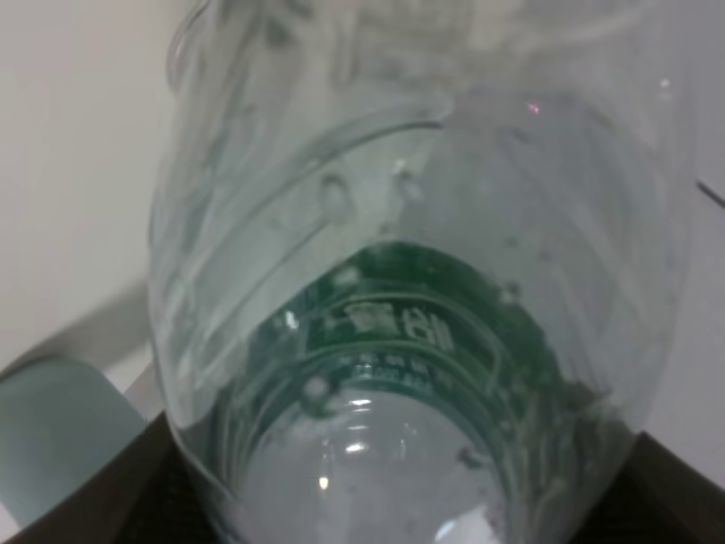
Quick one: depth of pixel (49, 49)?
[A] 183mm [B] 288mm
[A] 183mm
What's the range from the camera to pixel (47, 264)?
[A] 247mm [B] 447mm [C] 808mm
[A] 247mm
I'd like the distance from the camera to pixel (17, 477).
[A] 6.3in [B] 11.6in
[B] 11.6in
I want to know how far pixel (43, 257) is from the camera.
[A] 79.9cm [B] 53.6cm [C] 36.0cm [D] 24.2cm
[D] 24.2cm
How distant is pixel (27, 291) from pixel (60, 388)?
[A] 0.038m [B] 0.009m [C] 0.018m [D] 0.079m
[D] 0.079m
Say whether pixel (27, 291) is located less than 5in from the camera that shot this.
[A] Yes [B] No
[B] No
